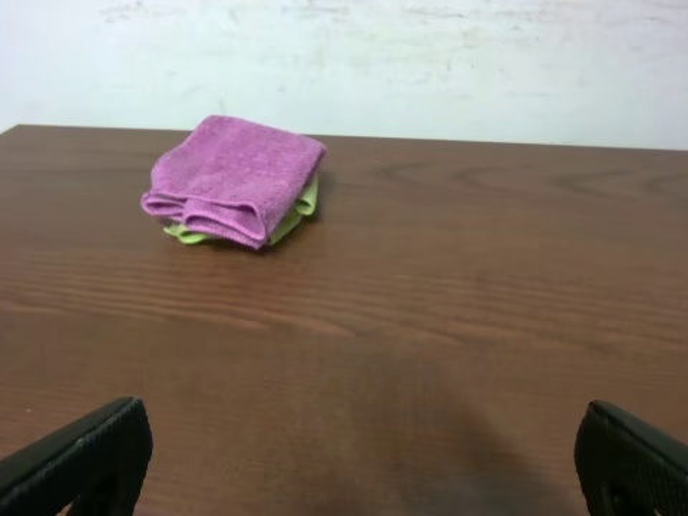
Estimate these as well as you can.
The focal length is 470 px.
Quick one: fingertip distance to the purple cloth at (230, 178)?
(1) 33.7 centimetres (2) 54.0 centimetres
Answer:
(1)
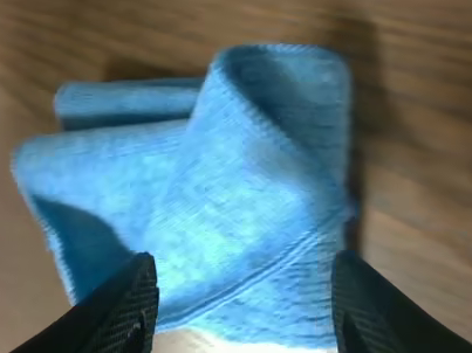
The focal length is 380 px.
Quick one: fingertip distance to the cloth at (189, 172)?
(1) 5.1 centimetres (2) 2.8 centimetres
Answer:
(1)
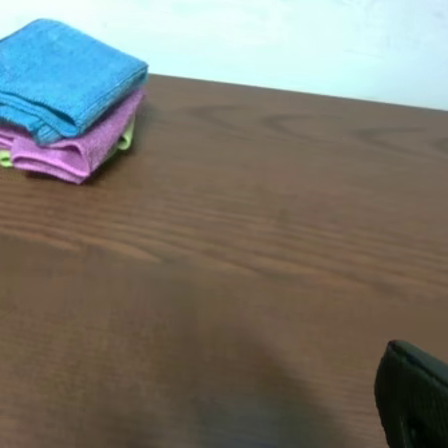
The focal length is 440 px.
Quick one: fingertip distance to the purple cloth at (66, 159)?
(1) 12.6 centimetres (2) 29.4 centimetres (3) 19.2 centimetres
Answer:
(2)
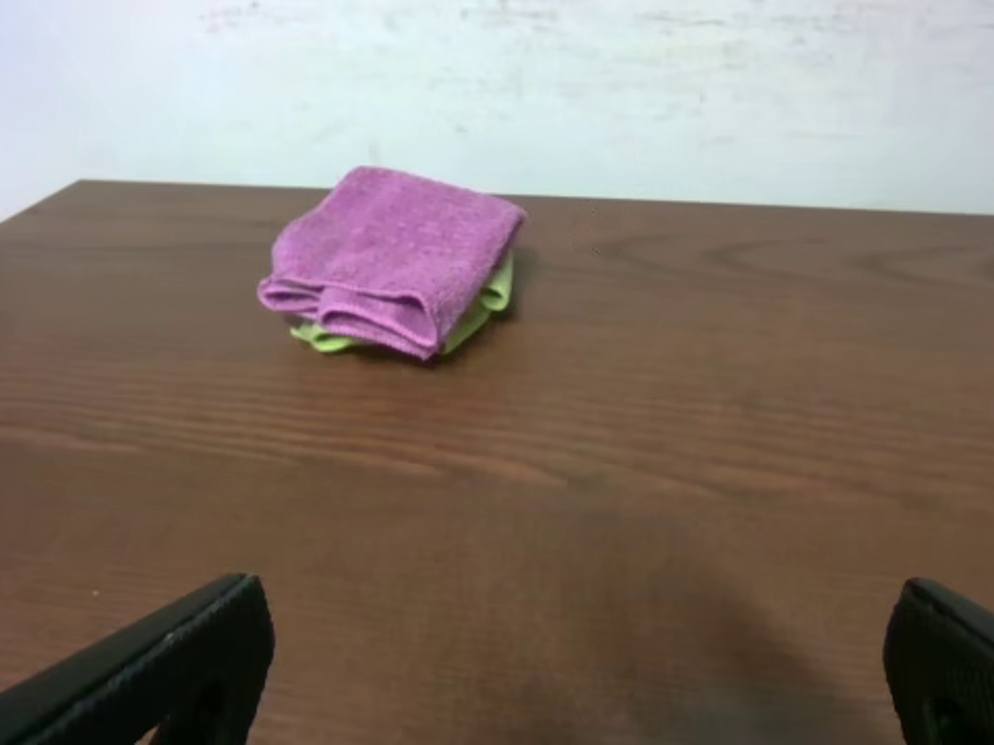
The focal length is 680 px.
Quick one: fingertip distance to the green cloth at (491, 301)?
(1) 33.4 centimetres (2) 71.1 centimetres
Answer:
(1)
